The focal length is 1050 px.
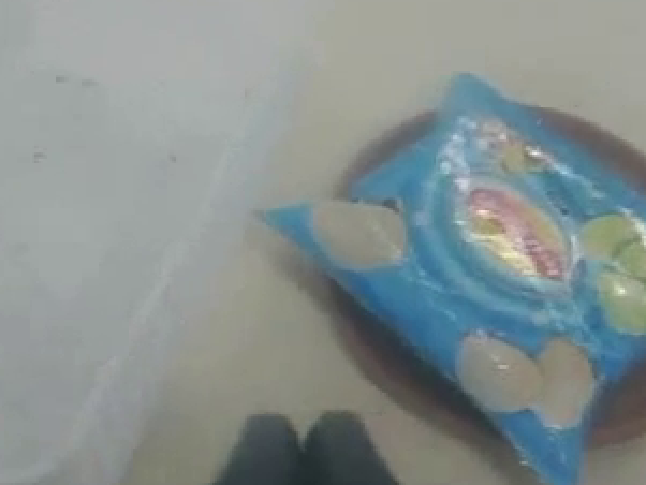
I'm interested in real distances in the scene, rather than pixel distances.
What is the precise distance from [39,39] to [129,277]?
117 millimetres

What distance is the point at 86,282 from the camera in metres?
0.39

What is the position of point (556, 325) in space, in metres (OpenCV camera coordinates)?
(0.076, 0.027, 0.343)

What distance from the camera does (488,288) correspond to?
34.6cm

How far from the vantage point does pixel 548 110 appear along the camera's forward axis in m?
0.43

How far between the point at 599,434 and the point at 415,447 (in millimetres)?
63

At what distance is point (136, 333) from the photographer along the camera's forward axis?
29.5cm

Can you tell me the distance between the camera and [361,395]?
1.256 feet

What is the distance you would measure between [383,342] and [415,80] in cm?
14.4

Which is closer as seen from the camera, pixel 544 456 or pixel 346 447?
pixel 346 447

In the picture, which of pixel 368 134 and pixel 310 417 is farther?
pixel 368 134

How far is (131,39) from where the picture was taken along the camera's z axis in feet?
1.42

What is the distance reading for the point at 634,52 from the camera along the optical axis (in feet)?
1.57

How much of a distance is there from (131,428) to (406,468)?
0.10m

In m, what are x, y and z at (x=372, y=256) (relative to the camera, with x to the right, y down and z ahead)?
(0.016, 0.005, 0.351)

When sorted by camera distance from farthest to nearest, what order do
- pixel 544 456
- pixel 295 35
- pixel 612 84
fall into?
pixel 612 84
pixel 295 35
pixel 544 456

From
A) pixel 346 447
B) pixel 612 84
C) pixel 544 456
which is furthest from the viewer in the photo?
pixel 612 84

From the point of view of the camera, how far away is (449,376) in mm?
346

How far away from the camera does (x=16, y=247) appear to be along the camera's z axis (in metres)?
0.40

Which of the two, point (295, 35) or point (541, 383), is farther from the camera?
point (295, 35)

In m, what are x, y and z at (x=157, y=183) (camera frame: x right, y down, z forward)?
(-0.066, -0.023, 0.418)

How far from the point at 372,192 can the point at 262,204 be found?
0.250ft

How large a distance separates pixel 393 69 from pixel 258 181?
0.09 meters
